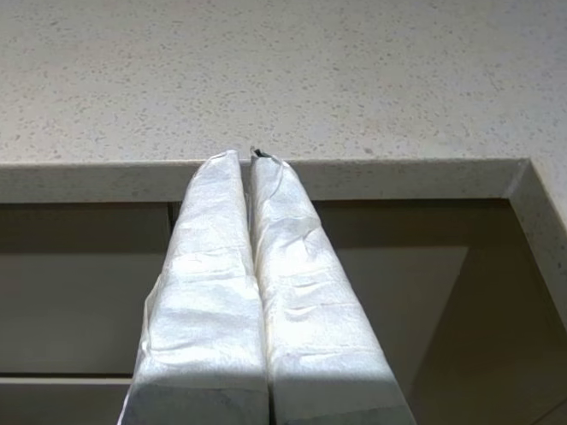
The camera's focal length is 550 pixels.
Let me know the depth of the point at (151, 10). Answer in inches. 14.6 inches.
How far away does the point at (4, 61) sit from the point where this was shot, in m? 0.331 metres.
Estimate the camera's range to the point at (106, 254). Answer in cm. 32.6 centimetres.
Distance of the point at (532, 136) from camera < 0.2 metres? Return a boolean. False
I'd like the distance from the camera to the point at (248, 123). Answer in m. 0.306 metres.
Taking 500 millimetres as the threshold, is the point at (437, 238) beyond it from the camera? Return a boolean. False
